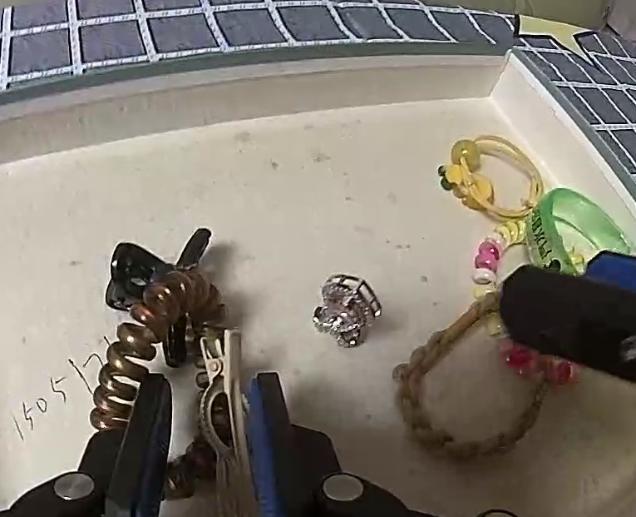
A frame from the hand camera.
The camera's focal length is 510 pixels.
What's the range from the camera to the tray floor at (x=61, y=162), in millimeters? about 179mm
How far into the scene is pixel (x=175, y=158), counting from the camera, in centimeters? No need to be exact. about 19cm
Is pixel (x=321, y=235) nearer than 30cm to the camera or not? yes
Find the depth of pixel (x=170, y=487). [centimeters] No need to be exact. about 12cm
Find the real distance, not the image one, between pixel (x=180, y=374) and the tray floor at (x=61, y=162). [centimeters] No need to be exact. about 10cm
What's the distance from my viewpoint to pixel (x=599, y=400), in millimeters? about 173mm
